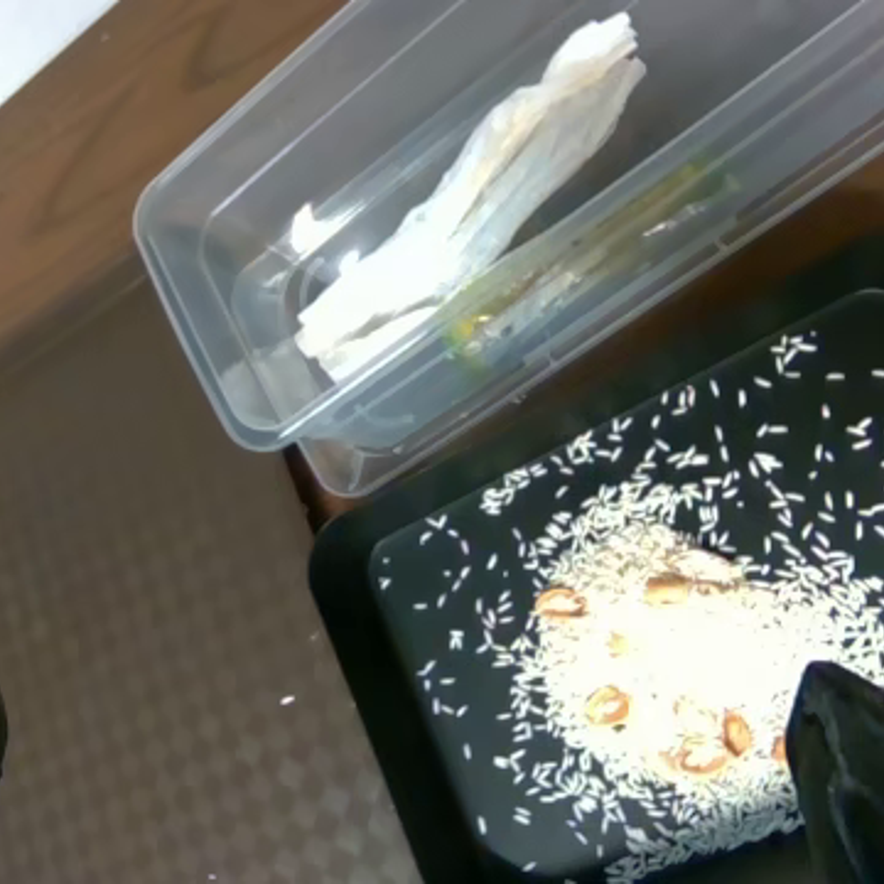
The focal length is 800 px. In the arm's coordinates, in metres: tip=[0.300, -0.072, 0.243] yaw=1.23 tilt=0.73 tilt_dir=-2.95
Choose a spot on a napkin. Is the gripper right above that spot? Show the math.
Napkin: pixel (467, 197)
Going straight down, the gripper lands at: (640, 632)
Offset right in the picture ≈ -0.064 m
Offset up in the picture ≈ 0.189 m
Picture right, in the arm's axes = (cos(yaw), sin(yaw)) = (cos(1.23), sin(1.23)) = (0.334, 0.942)
Picture up, in the arm's axes = (-sin(yaw), cos(yaw)) = (-0.942, 0.334)
Move = offset right × picture right + offset up × picture up = -0.064 × (0.334, 0.942) + 0.189 × (-0.942, 0.334) = (-0.199, 0.003) m
Target = tip + move = (0.300, -0.072) + (-0.199, 0.003) = (0.101, -0.069) m
Distance to move = √((-0.199)² + 0.003²) = 0.199 m
Lined up (within 0.02 m)? 0.199 ≥ 0.02, so no
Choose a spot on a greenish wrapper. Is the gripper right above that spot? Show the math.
Greenish wrapper: pixel (588, 276)
Going straight down, the gripper lands at: (640, 632)
Offset right in the picture ≈ -0.012 m
Offset up in the picture ≈ 0.142 m
Picture right, in the arm's axes = (cos(yaw), sin(yaw)) = (cos(1.23), sin(1.23)) = (0.334, 0.942)
Picture up, in the arm's axes = (-sin(yaw), cos(yaw)) = (-0.942, 0.334)
Move = offset right × picture right + offset up × picture up = -0.012 × (0.334, 0.942) + 0.142 × (-0.942, 0.334) = (-0.138, 0.036) m
Target = tip + move = (0.300, -0.072) + (-0.138, 0.036) = (0.162, -0.036) m
Distance to move = √((-0.138)² + 0.036²) = 0.143 m
Lined up (within 0.02 m)? 0.143 ≥ 0.02, so no
